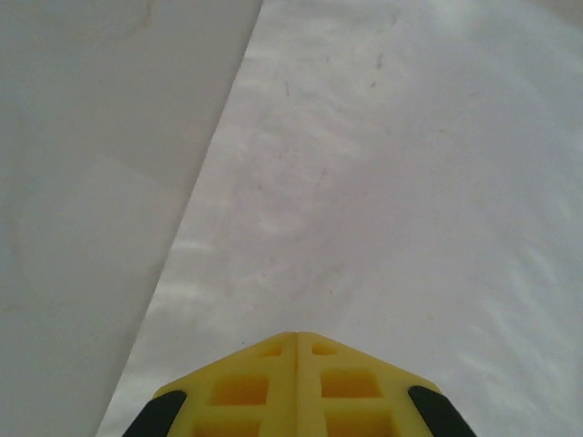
Calculate the distance from the spot at (33, 210) to the spot at (258, 179). (in cm)
11.1
What distance separates the spot at (258, 179) from the camera? (in cm)
20.5
Measure the spot at (545, 421) to the spot at (326, 17), straight line. (in cm)
31.4
I want to know how far the spot at (185, 357) is from the camera. (in cm)
17.7
